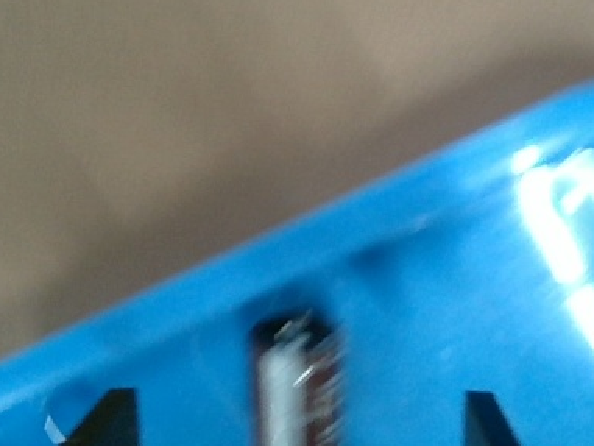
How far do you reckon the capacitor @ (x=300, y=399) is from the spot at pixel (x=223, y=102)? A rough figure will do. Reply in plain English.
roughly 0.10 m
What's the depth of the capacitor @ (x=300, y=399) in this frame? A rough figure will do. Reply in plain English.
Depth: 0.20 m.
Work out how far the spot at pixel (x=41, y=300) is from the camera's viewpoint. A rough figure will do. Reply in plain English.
I'd estimate 0.22 m.
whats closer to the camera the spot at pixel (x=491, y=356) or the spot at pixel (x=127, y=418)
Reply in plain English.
Going with the spot at pixel (x=127, y=418).
